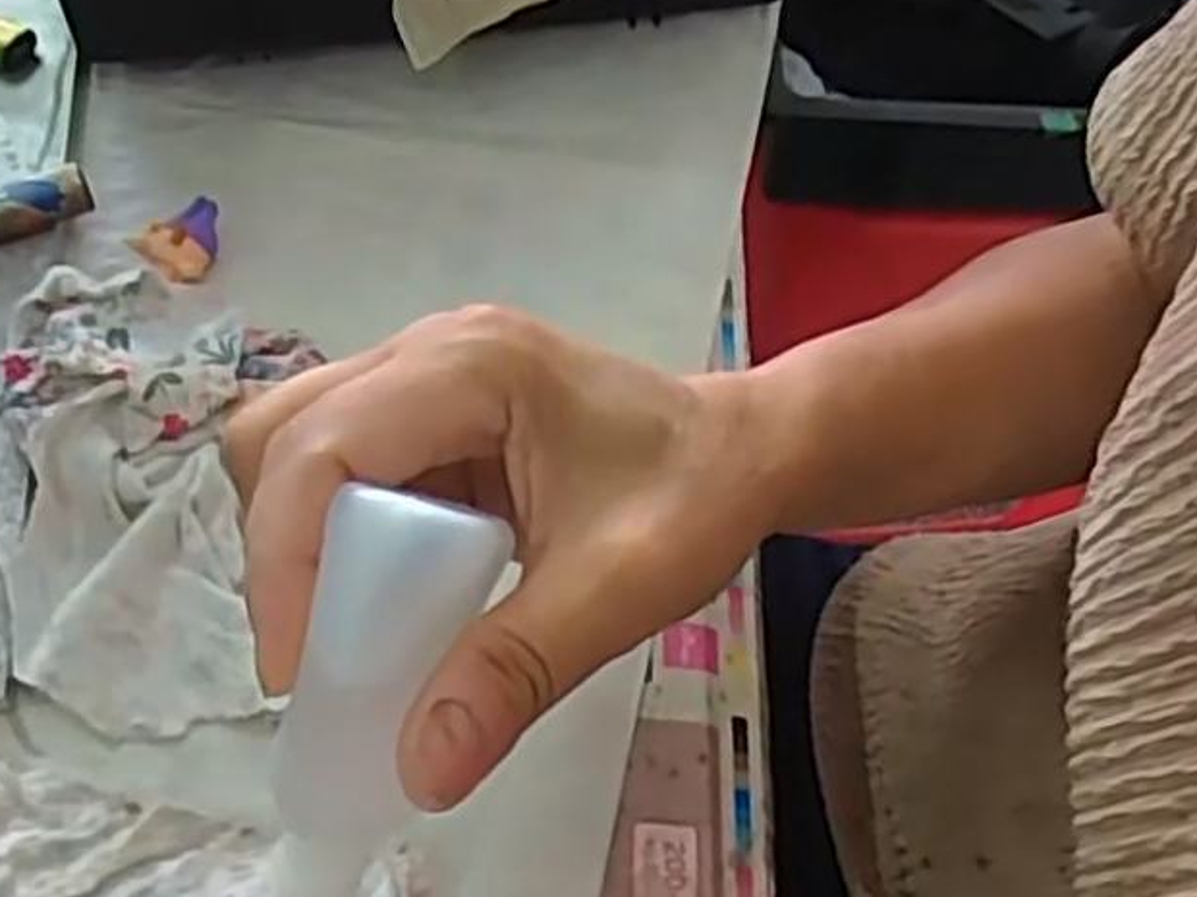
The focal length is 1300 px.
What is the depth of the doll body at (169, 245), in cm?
43.3
